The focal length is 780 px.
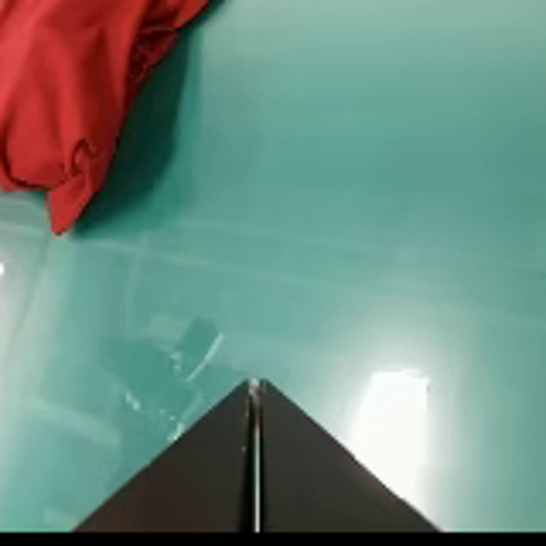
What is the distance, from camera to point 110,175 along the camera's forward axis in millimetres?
628

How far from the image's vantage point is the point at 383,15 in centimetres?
55.6

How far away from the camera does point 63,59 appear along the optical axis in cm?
53.9

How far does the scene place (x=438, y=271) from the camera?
48.8 centimetres

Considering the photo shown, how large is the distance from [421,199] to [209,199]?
6.22 inches

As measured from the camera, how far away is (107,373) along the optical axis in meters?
0.575

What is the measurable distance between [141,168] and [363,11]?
0.203 meters

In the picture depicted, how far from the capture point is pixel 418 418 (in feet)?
1.533

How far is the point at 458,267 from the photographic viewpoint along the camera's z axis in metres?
0.484

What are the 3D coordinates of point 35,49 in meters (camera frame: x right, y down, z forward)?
(-0.165, -0.156, 0.537)

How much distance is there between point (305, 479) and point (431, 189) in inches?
16.03

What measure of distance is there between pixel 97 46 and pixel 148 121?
85mm

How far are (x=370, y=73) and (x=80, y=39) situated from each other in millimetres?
204

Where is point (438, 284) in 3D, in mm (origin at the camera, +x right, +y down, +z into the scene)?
(100, 7, 486)

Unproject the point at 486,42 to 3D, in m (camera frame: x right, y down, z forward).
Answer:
(0.136, -0.148, 0.517)

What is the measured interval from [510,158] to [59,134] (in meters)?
0.302

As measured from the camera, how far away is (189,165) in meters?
0.596

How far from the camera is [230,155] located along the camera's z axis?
0.581m
